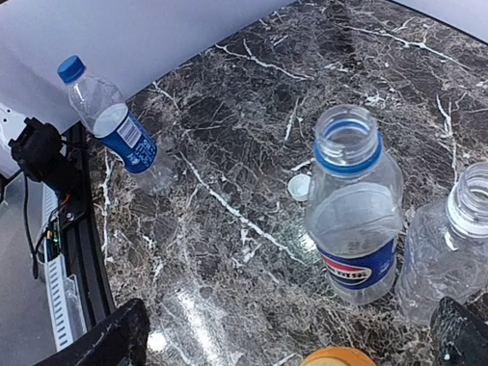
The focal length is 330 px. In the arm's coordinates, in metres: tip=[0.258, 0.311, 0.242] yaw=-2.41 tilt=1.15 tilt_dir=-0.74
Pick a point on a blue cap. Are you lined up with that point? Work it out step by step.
Blue cap: pixel (71, 68)
Spot straight below the gripper: (332, 353)
Gap right in the image ≈ -0.240 m
Gap up in the image ≈ 0.240 m
Image right, in the arm's axes = (cos(yaw), sin(yaw)) = (cos(-2.41), sin(-2.41)) = (-0.744, -0.668)
Image up, in the arm's axes = (-sin(yaw), cos(yaw)) = (0.668, -0.744)
Move = gap right · image right + gap up · image up = -0.240 · (-0.744, -0.668) + 0.240 · (0.668, -0.744) = (0.339, -0.018) m
Target = tip + move = (0.258, 0.311) + (0.339, -0.018) = (0.597, 0.293) m
Distance to move = √(0.339² + (-0.018)²) = 0.339 m
Lined up (within 0.02 m)? 0.339 ≥ 0.02, so no
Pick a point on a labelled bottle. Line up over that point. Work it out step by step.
Labelled bottle: pixel (354, 215)
Spot straight below the gripper: (332, 353)
Gap right in the image ≈ 0.023 m
Gap up in the image ≈ 0.068 m
Image right, in the arm's axes = (cos(yaw), sin(yaw)) = (cos(-2.41), sin(-2.41)) = (-0.744, -0.668)
Image up, in the arm's axes = (-sin(yaw), cos(yaw)) = (0.668, -0.744)
Move = gap right · image right + gap up · image up = 0.023 · (-0.744, -0.668) + 0.068 · (0.668, -0.744) = (0.028, -0.066) m
Target = tip + move = (0.258, 0.311) + (0.028, -0.066) = (0.286, 0.245) m
Distance to move = √(0.028² + (-0.066)²) = 0.072 m
Lined up before the move (within 0.02 m)? 0.072 ≥ 0.02, so no
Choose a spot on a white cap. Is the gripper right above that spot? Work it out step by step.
White cap: pixel (299, 184)
Spot straight below the gripper: (332, 353)
Gap right in the image ≈ -0.038 m
Gap up in the image ≈ 0.208 m
Image right, in the arm's axes = (cos(yaw), sin(yaw)) = (cos(-2.41), sin(-2.41)) = (-0.744, -0.668)
Image up, in the arm's axes = (-sin(yaw), cos(yaw)) = (0.668, -0.744)
Move = gap right · image right + gap up · image up = -0.038 · (-0.744, -0.668) + 0.208 · (0.668, -0.744) = (0.167, -0.129) m
Target = tip + move = (0.258, 0.311) + (0.167, -0.129) = (0.425, 0.182) m
Distance to move = √(0.167² + (-0.129)²) = 0.211 m
Lined up (within 0.02 m)? 0.211 ≥ 0.02, so no
